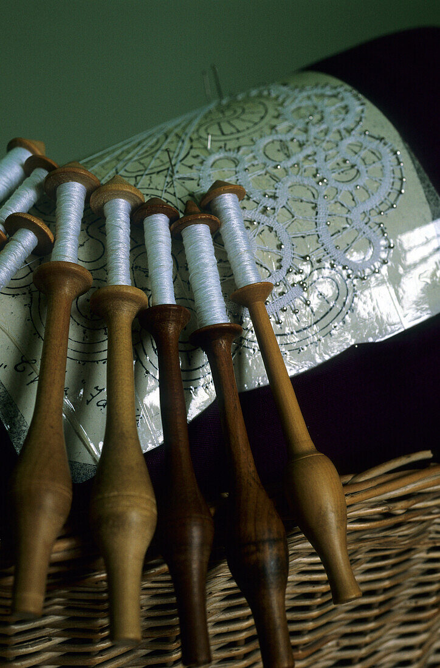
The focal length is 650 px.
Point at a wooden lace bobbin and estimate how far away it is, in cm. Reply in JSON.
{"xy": [120, 440], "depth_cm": 17.3}
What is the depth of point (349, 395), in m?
0.23
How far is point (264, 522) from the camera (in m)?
0.17
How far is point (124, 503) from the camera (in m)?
0.16
